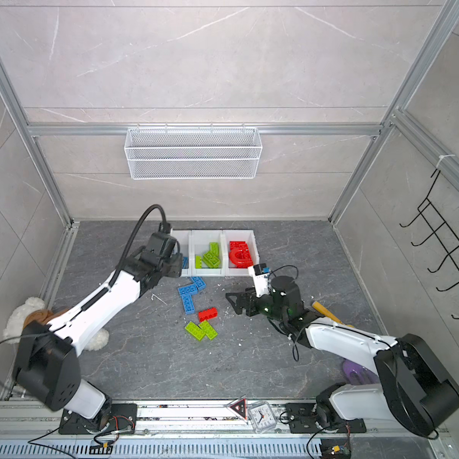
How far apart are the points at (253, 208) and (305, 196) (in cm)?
21.6
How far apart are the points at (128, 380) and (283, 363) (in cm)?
46.7
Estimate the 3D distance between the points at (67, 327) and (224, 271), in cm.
64.7
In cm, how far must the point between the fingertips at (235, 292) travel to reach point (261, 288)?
10.9
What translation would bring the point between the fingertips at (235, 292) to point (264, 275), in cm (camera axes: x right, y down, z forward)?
6.4, -6.7, -9.7
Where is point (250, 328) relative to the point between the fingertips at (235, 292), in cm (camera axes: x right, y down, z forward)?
5.4, 12.3, 3.1
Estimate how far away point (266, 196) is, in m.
1.177
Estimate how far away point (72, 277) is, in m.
1.054
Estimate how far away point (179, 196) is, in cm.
117.3
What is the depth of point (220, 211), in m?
1.227
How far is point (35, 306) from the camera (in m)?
0.891
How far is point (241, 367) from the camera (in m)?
0.841
